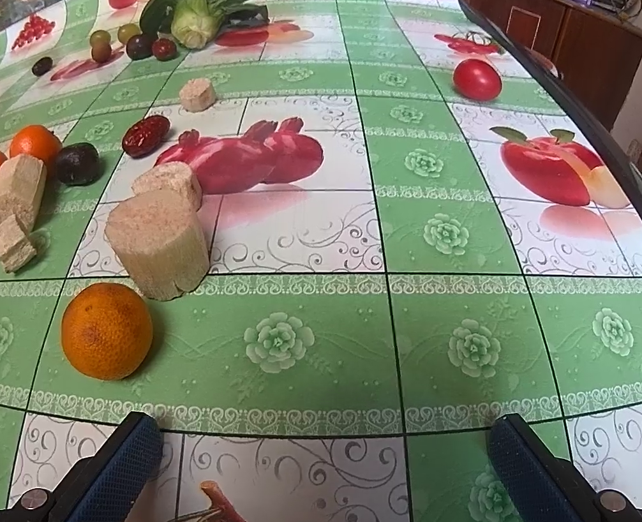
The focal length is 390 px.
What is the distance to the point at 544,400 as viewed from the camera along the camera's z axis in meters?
0.110

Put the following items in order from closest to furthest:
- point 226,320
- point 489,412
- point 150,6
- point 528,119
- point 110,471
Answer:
point 110,471, point 489,412, point 226,320, point 528,119, point 150,6

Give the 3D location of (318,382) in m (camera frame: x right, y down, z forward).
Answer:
(-0.001, 0.037, 0.117)

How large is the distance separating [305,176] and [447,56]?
0.207 metres

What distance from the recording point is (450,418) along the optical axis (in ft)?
0.356

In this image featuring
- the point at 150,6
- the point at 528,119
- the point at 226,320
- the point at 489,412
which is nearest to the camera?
the point at 489,412

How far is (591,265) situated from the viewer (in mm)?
148

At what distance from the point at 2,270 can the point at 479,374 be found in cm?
21.5

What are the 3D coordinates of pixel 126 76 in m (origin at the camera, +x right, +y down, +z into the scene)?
(-0.160, -0.157, 0.273)

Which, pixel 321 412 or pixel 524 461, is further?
pixel 321 412

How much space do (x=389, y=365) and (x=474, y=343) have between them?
32 millimetres

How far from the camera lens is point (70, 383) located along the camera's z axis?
0.114 m

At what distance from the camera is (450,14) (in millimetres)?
381

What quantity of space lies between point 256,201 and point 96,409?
0.348 feet

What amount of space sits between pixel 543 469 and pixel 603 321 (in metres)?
0.091

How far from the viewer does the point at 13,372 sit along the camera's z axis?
0.115 meters

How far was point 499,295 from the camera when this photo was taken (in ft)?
0.453

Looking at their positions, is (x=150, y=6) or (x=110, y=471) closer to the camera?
(x=110, y=471)

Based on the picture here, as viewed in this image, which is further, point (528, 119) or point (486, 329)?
point (528, 119)

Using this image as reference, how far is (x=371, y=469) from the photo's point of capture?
0.325ft

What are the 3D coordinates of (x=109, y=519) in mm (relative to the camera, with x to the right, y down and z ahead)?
(-49, 58, 66)

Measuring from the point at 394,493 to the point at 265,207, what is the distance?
121 mm

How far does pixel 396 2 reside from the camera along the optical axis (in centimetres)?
39.2
